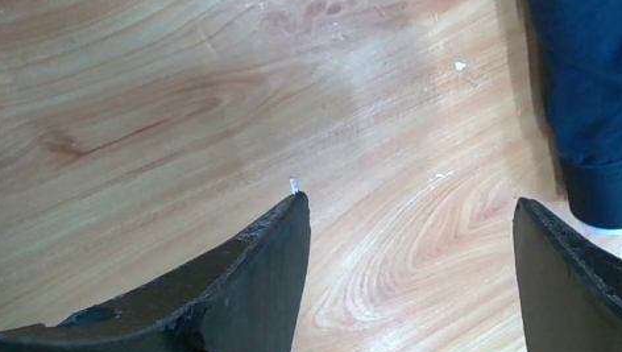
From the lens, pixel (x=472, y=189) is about 0.210 metres away.
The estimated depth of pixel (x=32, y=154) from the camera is 0.146 metres.
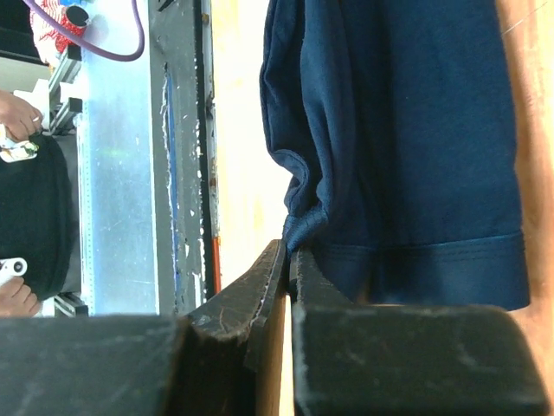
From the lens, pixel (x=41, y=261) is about 0.862 metres away.
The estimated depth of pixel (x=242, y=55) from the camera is 0.321 metres.
